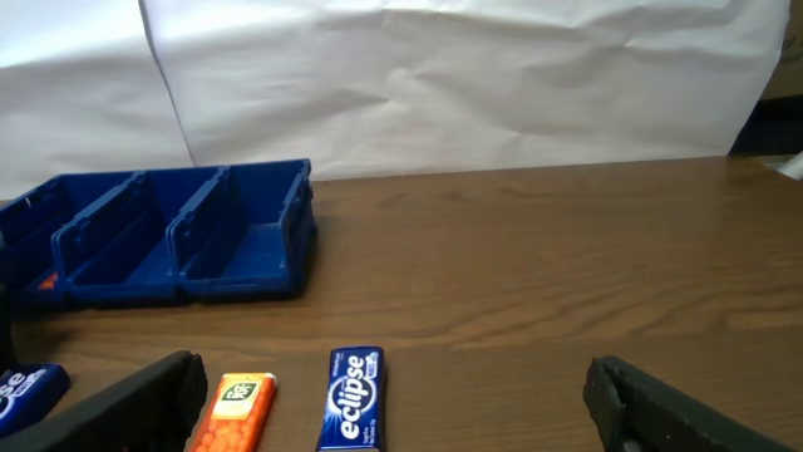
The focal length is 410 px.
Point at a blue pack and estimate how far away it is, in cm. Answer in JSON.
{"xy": [354, 396], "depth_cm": 26.0}
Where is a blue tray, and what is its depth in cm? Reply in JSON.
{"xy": [176, 239], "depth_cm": 34.6}
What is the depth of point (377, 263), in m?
0.425
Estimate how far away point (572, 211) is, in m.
0.496
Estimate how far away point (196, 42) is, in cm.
49.8
